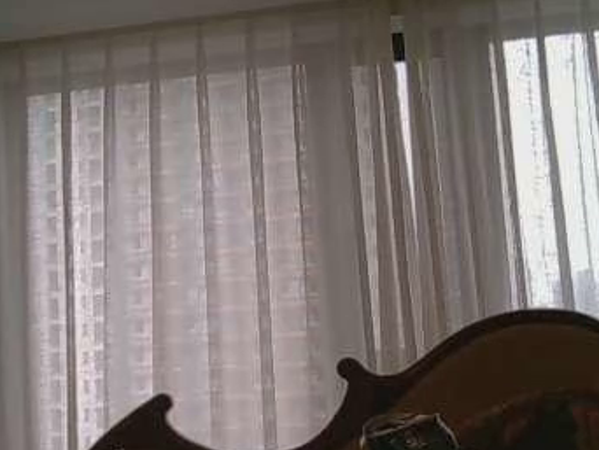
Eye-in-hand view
### Need depth of point x=149, y=32 from the camera. (in meters) Reply in plain English.
I'd say 2.85 meters.

### Need the farther of point x=475, y=95 and point x=373, y=384 from the camera. Reply in plain English.
The farther one is point x=475, y=95.

### Distance, point x=149, y=32 to point x=361, y=274? (in meters) Reply in plain English.
About 1.30 meters.

### Tell me the distance from the viewpoint to point x=556, y=147. (in meters) Reply in plain English.
2.61 meters, roughly.

### Depth to point x=34, y=291, please. (in meters) Reply in plain English.
2.66 meters or so.

### Quick one: depth of point x=361, y=274? (in meters) Reply in plain English.
The depth is 2.56 meters.

